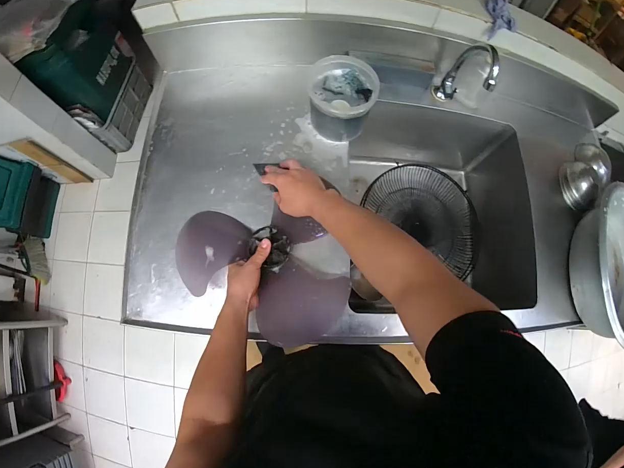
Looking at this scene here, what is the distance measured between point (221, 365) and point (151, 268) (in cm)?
31.4

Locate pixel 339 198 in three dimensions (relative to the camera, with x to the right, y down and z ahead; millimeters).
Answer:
(44, -56, 499)

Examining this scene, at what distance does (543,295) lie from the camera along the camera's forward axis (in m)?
0.616

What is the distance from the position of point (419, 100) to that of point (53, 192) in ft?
5.923

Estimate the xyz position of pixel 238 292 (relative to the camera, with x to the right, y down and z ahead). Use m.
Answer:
(-0.126, 0.101, 0.524)

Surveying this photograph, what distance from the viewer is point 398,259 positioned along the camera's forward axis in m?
0.383

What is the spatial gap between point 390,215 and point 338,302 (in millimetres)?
497

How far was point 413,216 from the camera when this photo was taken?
984 millimetres

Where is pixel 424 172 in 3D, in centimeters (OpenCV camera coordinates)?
(39.4, -21.5, 102.9)

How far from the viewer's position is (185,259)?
1.875ft

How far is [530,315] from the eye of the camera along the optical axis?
0.596 metres

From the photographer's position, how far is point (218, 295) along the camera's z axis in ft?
1.988

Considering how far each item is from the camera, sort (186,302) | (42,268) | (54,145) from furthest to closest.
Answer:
(42,268) > (54,145) > (186,302)

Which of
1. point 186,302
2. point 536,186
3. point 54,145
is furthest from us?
point 54,145

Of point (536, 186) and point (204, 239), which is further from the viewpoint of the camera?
point (536, 186)

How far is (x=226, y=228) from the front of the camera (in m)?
0.612

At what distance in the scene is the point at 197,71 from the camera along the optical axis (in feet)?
2.332

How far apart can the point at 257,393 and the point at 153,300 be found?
2.733ft

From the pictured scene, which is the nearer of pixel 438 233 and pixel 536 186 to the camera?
pixel 536 186

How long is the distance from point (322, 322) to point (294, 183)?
10.06 inches

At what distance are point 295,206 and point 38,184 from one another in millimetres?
1494

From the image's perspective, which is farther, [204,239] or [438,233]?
[438,233]

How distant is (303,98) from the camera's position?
716 mm
